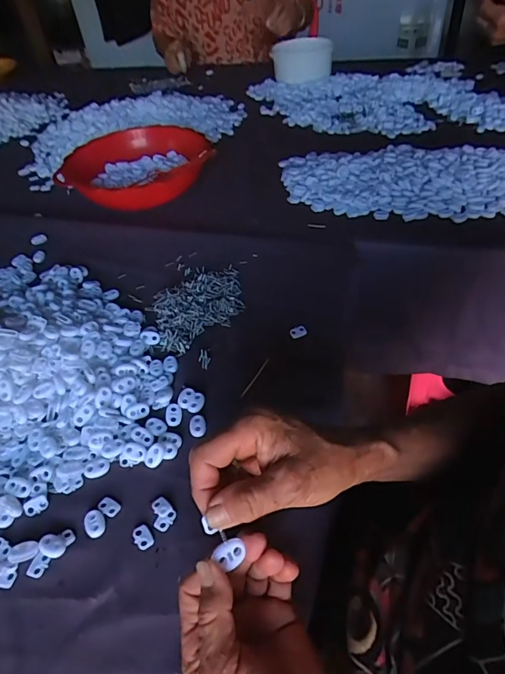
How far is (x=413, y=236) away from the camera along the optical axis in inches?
24.61

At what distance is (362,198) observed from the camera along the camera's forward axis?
670mm

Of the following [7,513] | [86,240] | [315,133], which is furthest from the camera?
[315,133]

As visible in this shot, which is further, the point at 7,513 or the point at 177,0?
the point at 177,0

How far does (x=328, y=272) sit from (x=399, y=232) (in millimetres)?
140

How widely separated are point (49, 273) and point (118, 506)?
0.351 m

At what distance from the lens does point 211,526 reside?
25.5 cm

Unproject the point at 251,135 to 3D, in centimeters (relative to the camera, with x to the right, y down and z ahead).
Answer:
(-0.3, -46.7, 100.8)

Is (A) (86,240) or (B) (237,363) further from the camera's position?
(A) (86,240)

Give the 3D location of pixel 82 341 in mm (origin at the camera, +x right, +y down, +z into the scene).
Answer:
(-182, 5, 469)

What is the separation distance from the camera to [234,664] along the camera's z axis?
8.76 inches

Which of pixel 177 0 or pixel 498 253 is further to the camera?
pixel 177 0

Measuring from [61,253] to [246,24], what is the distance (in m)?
0.996

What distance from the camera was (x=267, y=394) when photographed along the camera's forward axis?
44.0 centimetres

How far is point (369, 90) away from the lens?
3.166 ft

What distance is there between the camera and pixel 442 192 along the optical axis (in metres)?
0.654

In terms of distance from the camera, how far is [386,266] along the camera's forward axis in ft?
1.933

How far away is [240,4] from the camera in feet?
3.911

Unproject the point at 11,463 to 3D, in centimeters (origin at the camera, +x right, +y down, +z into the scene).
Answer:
(-22.0, 11.6, 39.7)

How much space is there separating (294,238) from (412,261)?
0.542 feet

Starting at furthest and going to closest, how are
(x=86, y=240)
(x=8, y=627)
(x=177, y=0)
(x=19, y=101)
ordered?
(x=177, y=0) → (x=19, y=101) → (x=86, y=240) → (x=8, y=627)

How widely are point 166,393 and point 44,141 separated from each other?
0.817 meters

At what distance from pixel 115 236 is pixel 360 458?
0.523 metres
